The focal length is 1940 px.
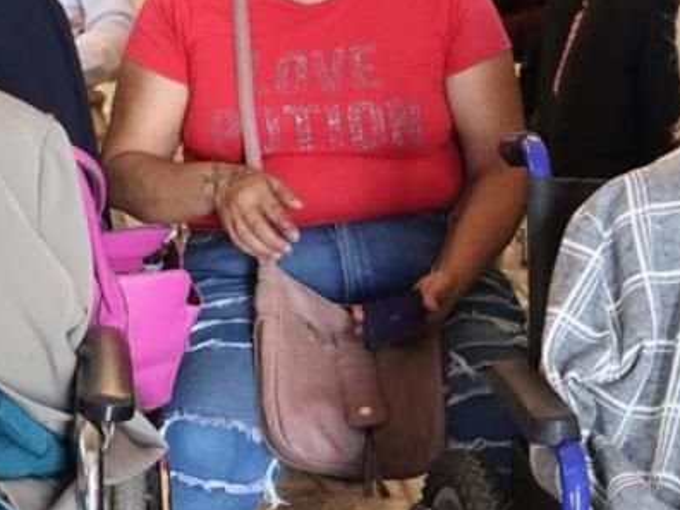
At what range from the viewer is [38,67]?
2596 mm

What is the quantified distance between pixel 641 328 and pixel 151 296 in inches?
22.7

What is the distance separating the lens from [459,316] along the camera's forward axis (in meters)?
2.65

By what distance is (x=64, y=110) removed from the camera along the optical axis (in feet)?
8.57

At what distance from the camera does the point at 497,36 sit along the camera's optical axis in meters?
2.77

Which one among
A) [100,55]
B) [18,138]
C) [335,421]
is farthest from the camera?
[100,55]

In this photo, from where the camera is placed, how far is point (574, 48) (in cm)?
273

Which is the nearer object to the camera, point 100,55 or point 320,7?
point 320,7

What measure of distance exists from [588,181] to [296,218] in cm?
55

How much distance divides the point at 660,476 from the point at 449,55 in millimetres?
961

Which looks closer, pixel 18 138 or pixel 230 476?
pixel 18 138

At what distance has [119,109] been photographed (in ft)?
9.11

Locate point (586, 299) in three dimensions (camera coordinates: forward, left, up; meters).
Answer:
(2.00, -0.25, -0.05)

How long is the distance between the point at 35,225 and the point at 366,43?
783mm

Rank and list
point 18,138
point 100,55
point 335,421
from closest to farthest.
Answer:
point 18,138 → point 335,421 → point 100,55

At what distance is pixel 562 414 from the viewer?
6.05ft

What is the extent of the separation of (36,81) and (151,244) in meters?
0.31

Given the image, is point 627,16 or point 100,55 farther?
point 100,55

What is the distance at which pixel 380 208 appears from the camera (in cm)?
273

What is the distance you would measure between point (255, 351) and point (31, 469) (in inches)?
24.2

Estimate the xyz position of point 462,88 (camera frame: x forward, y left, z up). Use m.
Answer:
(2.75, -0.17, 0.24)

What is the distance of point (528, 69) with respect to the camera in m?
4.04

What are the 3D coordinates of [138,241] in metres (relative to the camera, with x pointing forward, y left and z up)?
(2.44, 0.25, 0.02)
